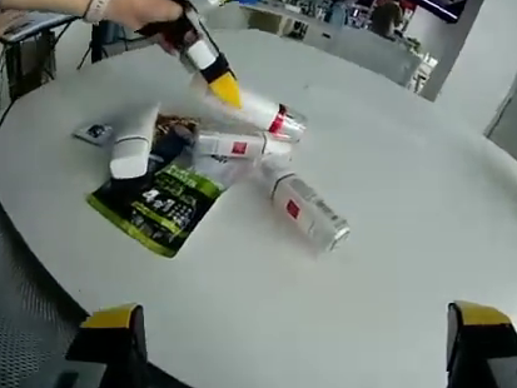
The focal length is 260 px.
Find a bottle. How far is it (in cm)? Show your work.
Pixel: (294, 198)
Edges: (286, 216), (313, 189)
Size in the image = sqrt((313 - 286)**2 + (216 - 189)**2) = 38 px
Actual size ~ 3.7 cm
Distance = focal length * actual size / size in the image = 260 * 3.7 / 38 = 25.3 cm
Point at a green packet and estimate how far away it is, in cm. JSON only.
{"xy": [158, 209], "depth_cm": 21.5}
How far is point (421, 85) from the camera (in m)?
2.562
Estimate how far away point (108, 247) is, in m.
0.173
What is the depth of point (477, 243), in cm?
33.1
